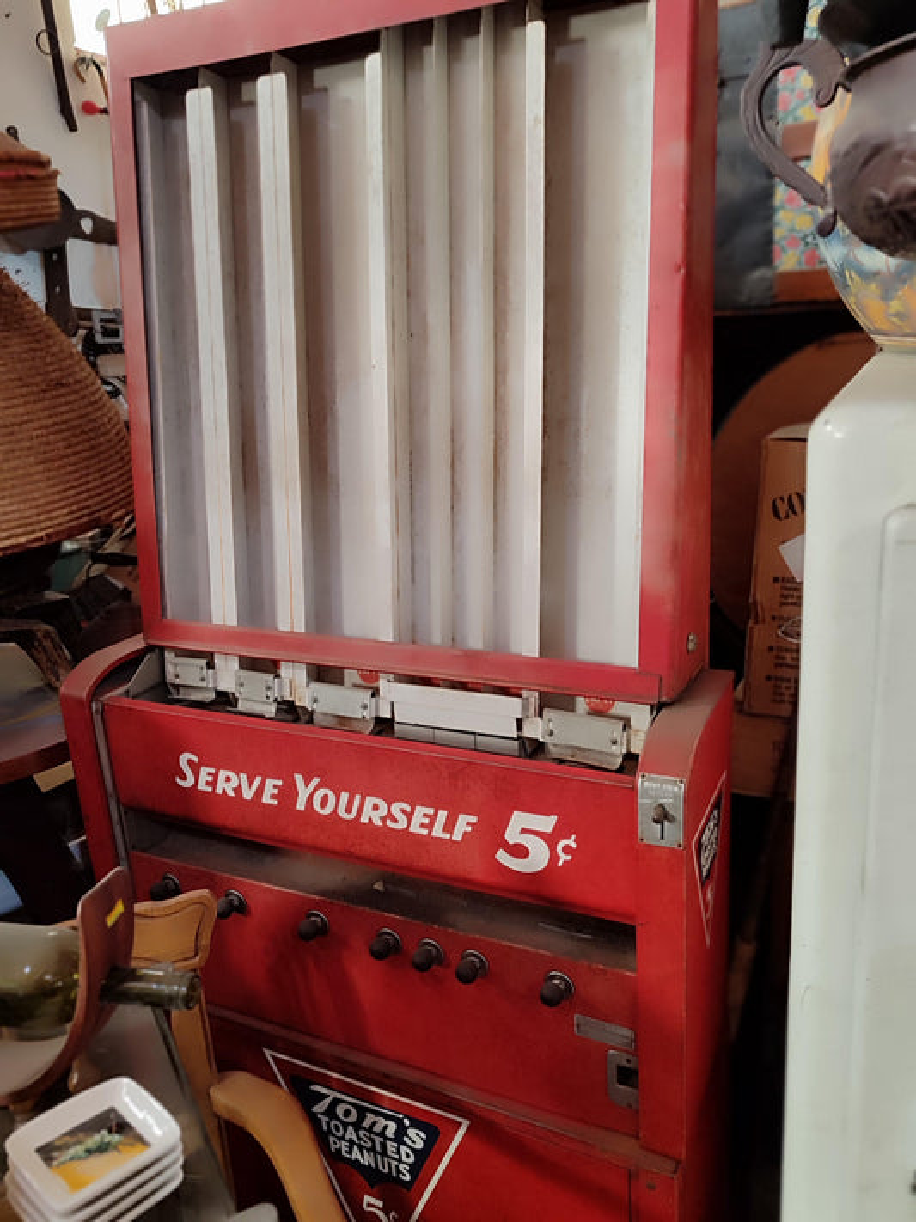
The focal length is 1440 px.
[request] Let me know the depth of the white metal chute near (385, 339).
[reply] About 5.4 feet
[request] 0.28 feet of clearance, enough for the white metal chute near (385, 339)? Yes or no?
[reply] Yes
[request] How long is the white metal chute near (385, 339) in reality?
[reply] About 2.3 feet
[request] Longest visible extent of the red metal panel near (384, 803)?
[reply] About 2.0 feet
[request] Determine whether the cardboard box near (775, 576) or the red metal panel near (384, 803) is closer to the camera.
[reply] The red metal panel
